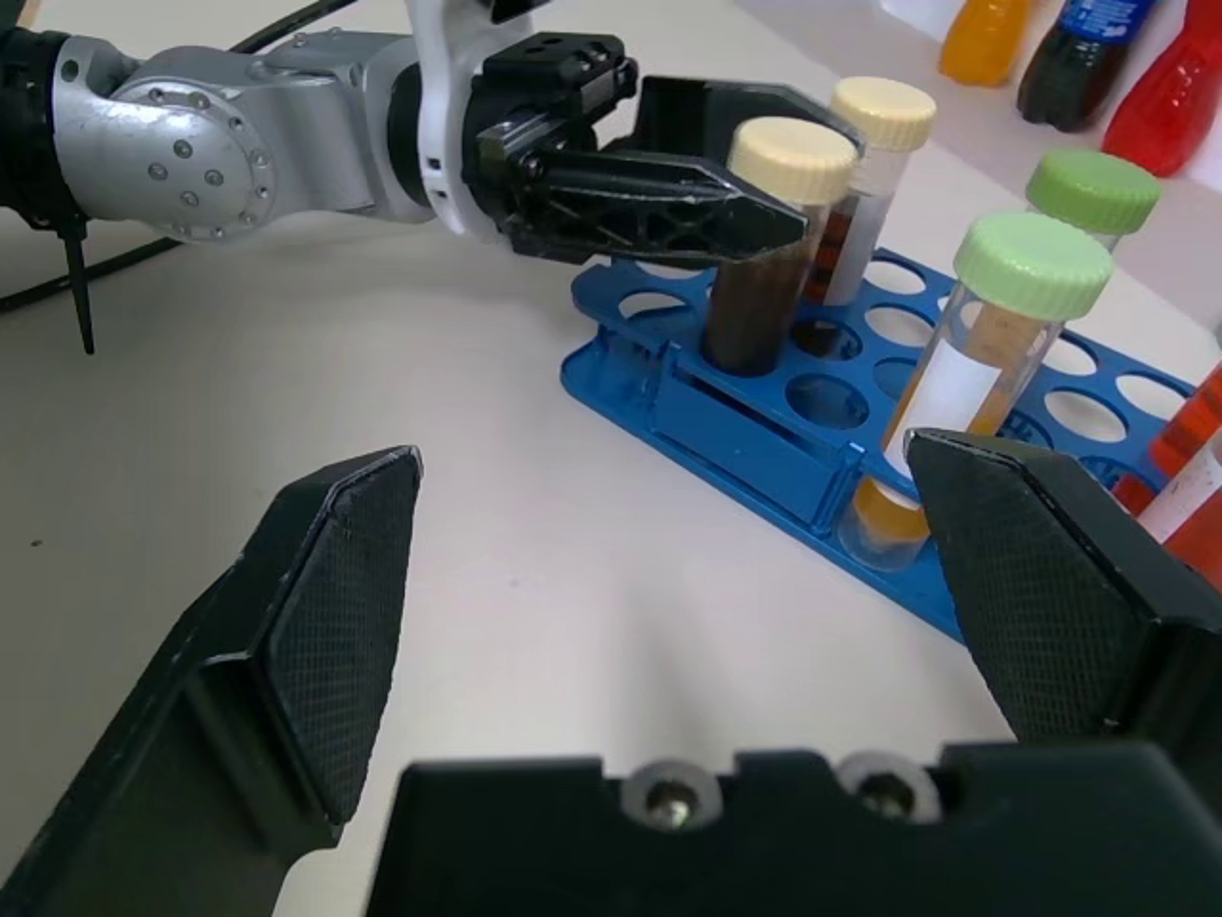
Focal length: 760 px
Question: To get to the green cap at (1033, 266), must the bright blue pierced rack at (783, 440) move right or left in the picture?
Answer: right

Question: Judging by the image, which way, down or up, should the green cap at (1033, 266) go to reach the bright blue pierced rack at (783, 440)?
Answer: down

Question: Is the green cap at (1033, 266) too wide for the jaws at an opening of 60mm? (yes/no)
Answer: no

